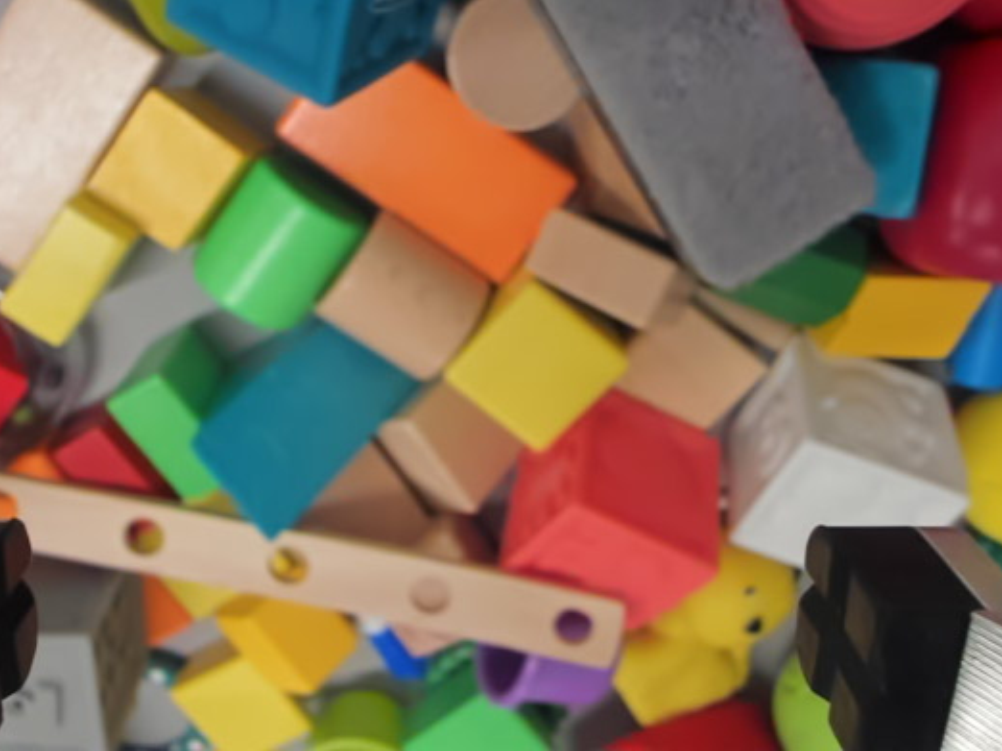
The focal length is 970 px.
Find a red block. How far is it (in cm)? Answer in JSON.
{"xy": [615, 509], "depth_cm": 30.9}
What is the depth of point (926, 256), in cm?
29.2
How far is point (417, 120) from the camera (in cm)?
31.0
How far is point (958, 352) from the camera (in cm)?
32.7
